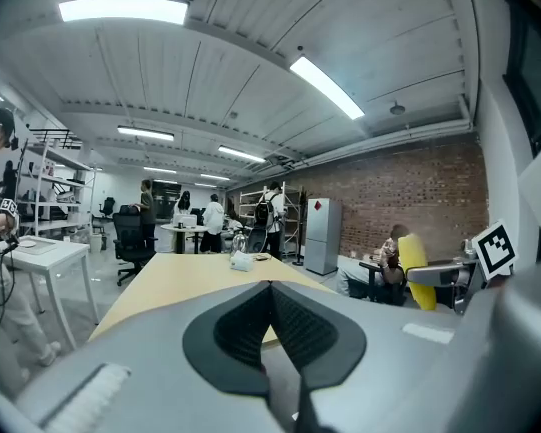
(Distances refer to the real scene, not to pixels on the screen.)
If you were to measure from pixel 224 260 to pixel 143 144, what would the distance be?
13.456ft

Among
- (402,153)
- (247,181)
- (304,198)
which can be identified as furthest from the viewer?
(247,181)

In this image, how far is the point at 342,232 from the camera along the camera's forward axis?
3.02 meters

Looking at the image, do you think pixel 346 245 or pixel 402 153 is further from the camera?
pixel 346 245

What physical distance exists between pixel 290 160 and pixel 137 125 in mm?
3832

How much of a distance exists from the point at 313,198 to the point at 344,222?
3.371 feet

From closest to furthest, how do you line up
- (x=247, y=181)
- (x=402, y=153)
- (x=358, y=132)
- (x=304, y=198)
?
(x=402, y=153) < (x=358, y=132) < (x=304, y=198) < (x=247, y=181)

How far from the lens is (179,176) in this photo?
4963 mm

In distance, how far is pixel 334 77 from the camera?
135.7 centimetres

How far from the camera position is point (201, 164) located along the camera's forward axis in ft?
15.96

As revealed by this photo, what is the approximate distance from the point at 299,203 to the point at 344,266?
2403mm

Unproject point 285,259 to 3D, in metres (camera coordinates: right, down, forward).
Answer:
(0.376, 1.079, 3.696)

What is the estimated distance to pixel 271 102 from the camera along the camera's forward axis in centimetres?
198.0

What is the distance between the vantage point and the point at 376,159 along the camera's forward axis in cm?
245.2

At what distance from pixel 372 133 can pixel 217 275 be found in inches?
135.40

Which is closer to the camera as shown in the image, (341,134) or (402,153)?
(402,153)

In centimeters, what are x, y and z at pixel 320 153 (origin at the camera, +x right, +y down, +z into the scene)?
(134.7, -168.1, 374.4)

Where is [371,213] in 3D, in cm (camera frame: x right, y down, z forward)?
(189.7, -4.3, 254.2)

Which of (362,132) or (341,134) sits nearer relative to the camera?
(362,132)

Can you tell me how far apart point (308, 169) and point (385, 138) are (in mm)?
2100

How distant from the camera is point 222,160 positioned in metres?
4.47

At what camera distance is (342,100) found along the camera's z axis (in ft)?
4.45

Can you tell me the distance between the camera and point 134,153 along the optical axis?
3.61 metres
